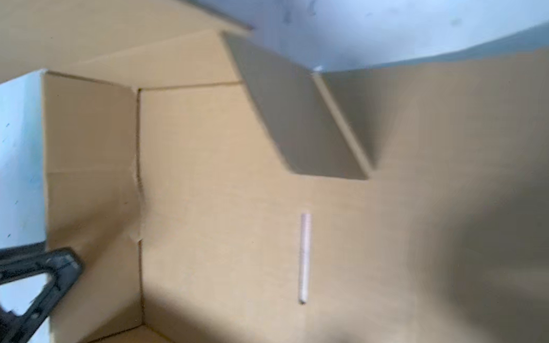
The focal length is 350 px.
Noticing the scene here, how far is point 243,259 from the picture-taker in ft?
0.60

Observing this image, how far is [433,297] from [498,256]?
26mm

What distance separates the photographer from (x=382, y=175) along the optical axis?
0.417 feet

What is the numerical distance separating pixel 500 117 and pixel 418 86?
0.095 feet

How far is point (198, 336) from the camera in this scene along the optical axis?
8.41 inches

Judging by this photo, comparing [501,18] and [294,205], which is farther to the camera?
[294,205]

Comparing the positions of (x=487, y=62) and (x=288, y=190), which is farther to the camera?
(x=288, y=190)

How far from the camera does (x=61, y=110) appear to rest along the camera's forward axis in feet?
0.72

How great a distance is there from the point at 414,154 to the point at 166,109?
0.16 metres

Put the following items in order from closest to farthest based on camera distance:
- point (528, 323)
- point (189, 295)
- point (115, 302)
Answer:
point (528, 323) → point (189, 295) → point (115, 302)

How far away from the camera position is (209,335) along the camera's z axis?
20.6 centimetres

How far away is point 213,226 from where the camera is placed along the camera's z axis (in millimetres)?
199

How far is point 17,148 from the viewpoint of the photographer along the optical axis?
47.0cm

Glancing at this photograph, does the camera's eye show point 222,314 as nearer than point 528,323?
No

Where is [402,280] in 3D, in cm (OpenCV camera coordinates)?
(4.7, 3.7, 12.3)

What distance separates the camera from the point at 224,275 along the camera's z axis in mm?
194

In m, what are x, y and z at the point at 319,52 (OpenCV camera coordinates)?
(0.020, -0.045, 0.148)

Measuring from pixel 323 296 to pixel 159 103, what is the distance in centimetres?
15.0

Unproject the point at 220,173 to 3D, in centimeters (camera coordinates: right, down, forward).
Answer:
(-2.6, 0.2, 19.3)

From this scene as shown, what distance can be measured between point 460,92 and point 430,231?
0.145ft

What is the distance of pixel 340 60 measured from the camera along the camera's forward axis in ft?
0.46

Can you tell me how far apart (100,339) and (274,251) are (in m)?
0.15

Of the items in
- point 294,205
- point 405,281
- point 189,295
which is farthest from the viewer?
point 189,295
